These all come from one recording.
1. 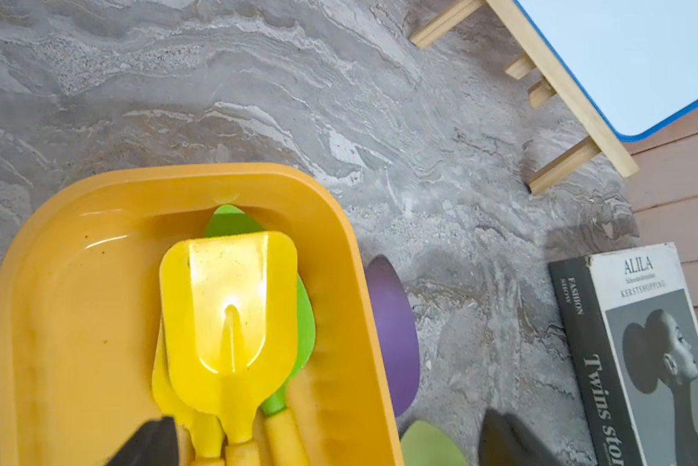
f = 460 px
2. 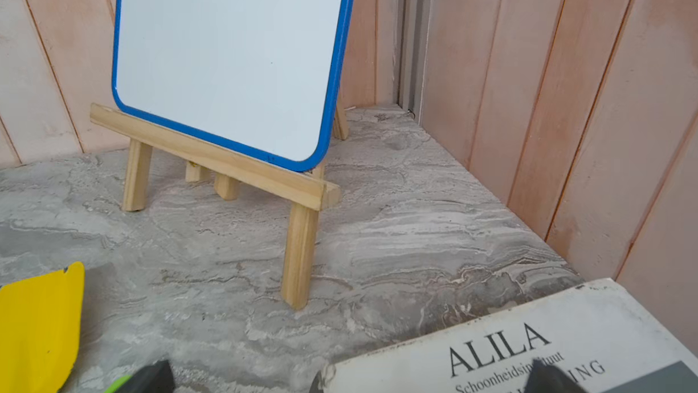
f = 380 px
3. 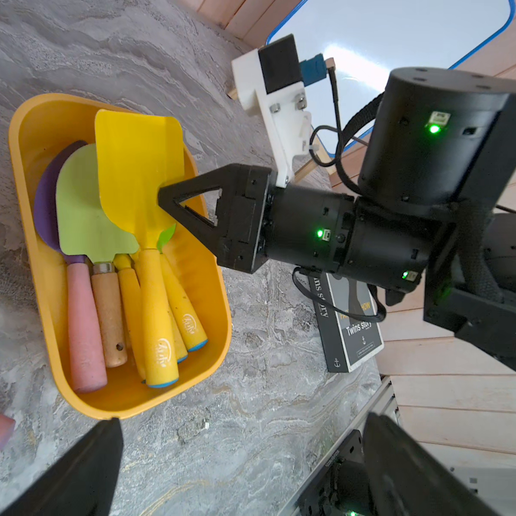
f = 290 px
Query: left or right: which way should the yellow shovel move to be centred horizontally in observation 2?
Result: right
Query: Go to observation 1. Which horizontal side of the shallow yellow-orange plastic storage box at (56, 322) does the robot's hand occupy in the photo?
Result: right
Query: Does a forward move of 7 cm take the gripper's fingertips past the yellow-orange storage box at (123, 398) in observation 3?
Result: no
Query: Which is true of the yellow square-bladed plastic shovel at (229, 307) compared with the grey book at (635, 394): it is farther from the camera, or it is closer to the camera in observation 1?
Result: closer
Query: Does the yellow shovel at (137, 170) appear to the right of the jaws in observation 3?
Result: no
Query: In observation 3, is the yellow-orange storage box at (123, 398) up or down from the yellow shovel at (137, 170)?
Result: down
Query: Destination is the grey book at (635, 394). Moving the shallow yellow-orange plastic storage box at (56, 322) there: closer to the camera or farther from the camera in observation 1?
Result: farther
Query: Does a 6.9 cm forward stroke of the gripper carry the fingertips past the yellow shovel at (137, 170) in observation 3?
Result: no
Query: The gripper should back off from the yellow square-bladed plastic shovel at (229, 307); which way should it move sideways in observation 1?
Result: right
